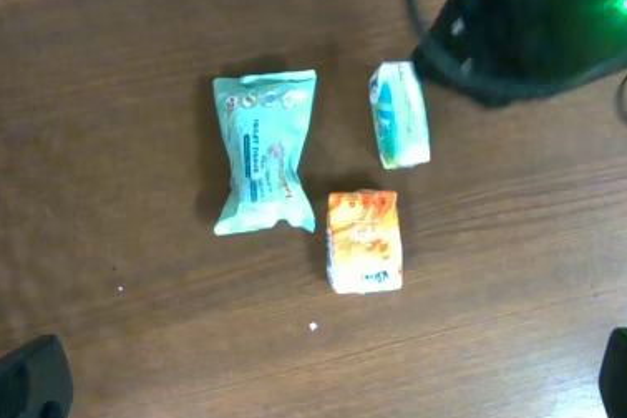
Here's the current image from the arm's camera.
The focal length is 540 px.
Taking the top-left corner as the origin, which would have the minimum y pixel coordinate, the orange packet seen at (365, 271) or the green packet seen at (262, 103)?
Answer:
the green packet
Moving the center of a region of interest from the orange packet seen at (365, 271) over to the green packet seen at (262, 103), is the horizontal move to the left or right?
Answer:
left
